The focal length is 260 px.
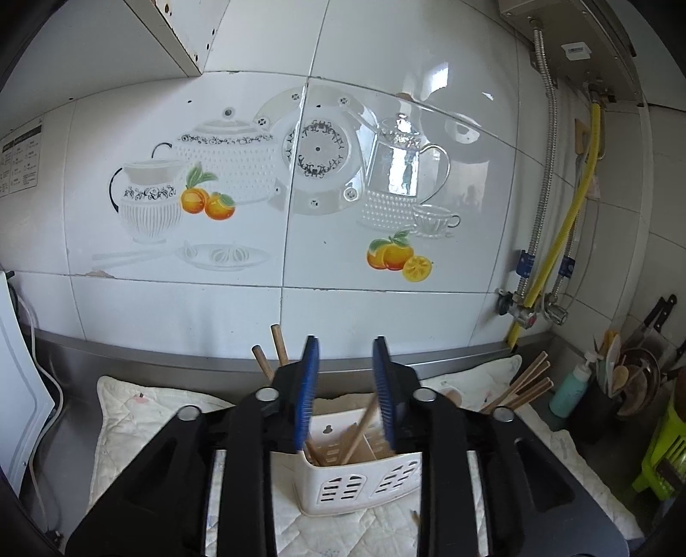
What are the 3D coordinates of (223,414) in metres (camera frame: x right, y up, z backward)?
(-0.036, -0.040, -0.063)

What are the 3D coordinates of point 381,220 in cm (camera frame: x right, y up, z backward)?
(4.3, 6.9, -31.3)

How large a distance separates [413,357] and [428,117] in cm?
35.2

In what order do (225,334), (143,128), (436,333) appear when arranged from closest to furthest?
(143,128) → (225,334) → (436,333)

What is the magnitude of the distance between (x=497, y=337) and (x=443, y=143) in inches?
15.08

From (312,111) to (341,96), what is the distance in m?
0.038

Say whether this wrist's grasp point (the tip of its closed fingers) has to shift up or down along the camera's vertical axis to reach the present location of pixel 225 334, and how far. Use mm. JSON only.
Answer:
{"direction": "down", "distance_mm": 40}

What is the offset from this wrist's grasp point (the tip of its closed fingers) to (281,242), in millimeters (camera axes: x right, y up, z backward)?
(-73, 74, -161)

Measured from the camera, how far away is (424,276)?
1.175ft

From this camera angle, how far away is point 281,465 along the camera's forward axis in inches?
11.13

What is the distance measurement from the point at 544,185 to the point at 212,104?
0.472 meters

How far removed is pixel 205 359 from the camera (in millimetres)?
310

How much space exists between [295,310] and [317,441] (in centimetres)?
16.2

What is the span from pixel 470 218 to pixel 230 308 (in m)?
0.349

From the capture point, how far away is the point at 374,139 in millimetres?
275

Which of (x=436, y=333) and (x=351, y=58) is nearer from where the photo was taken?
(x=351, y=58)

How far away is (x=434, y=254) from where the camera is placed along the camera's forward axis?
1.151 ft

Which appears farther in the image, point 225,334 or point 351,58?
point 225,334

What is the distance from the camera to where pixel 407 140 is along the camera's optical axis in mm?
285

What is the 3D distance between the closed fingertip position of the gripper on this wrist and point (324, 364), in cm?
24.4

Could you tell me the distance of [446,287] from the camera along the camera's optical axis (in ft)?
1.233

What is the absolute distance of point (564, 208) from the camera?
40.1 centimetres

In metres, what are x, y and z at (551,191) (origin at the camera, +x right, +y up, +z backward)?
(0.396, 0.165, -0.376)

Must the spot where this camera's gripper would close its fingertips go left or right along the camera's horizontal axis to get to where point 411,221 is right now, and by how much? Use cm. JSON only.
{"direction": "right", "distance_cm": 8.3}

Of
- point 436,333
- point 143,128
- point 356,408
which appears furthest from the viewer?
point 436,333

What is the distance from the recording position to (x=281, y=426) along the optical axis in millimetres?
62

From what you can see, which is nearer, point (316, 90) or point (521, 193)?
point (316, 90)
